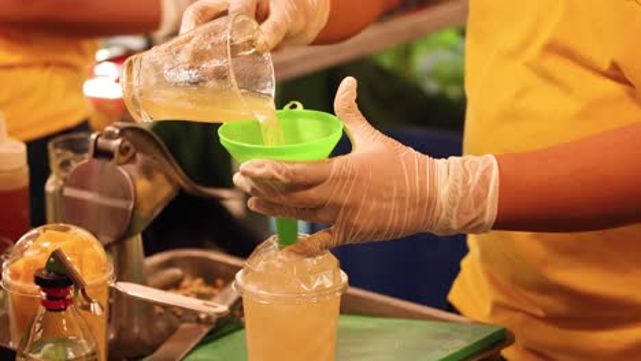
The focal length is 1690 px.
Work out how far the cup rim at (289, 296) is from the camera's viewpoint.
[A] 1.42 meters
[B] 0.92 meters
[A] 1.42 meters
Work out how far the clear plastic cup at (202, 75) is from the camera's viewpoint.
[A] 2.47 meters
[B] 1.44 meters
[B] 1.44 meters
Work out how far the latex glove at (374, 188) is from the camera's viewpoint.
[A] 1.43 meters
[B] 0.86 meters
[A] 1.43 meters
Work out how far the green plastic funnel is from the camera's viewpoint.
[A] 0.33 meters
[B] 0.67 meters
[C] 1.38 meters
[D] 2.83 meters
[C] 1.38 meters
